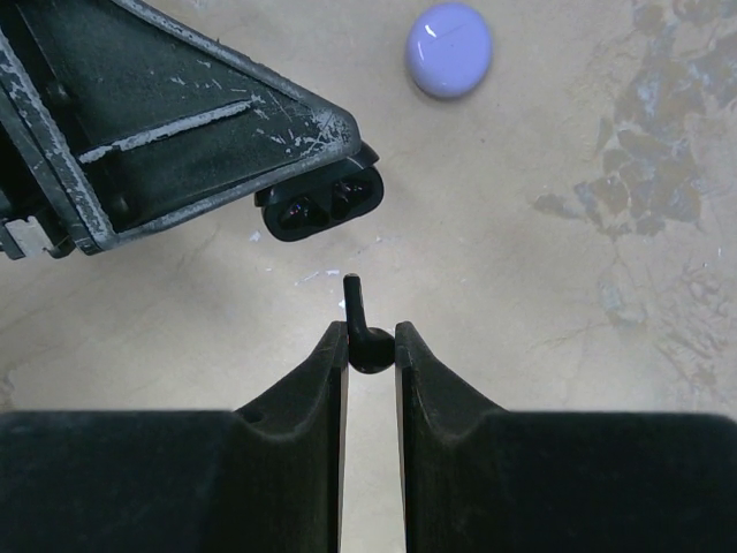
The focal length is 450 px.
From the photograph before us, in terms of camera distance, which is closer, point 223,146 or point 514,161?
point 223,146

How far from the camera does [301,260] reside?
0.295 metres

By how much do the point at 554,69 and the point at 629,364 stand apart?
21.1cm

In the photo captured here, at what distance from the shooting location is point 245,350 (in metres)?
0.306

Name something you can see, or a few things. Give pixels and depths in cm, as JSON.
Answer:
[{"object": "black earbud", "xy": [365, 342], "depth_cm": 14.1}]

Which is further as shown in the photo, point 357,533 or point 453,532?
point 357,533

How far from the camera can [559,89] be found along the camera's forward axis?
0.280 m

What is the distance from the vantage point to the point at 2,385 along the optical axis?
302 millimetres

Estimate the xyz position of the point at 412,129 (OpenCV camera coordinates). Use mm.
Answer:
(23, -95, 280)

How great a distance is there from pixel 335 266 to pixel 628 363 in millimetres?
223

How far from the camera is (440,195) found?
0.291 metres

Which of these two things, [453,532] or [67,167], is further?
[67,167]

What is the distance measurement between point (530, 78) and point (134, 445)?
11.91 inches

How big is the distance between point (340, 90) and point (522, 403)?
0.247m

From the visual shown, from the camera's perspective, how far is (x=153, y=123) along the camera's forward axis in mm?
124

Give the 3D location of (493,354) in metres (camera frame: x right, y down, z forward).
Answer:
(0.082, 0.050, 0.318)

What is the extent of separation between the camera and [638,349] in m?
0.324

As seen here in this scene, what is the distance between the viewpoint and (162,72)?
12.1cm
